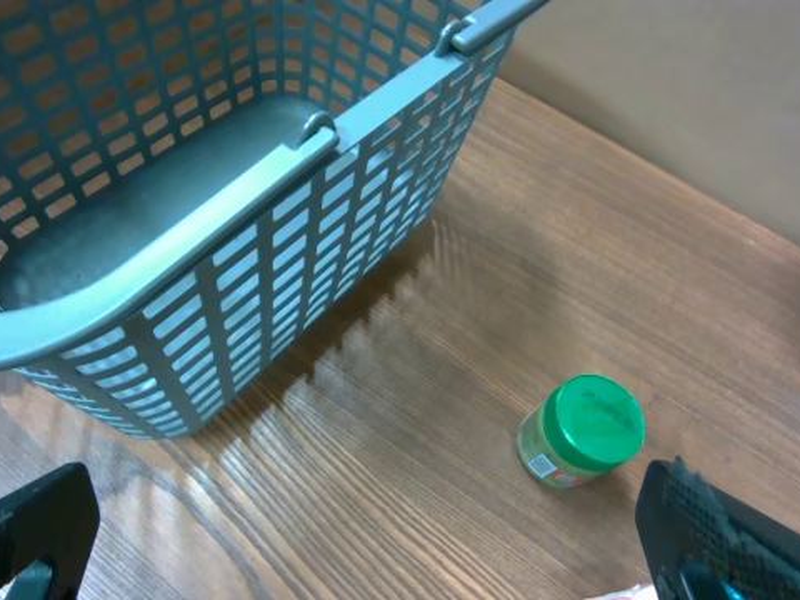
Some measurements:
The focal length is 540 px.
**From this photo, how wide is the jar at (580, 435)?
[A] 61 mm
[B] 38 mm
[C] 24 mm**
A

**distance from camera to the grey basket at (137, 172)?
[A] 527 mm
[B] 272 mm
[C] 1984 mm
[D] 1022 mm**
A

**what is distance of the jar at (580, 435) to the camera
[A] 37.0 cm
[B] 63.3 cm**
A

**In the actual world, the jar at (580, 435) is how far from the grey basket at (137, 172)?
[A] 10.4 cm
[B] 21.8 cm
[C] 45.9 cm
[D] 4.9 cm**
C

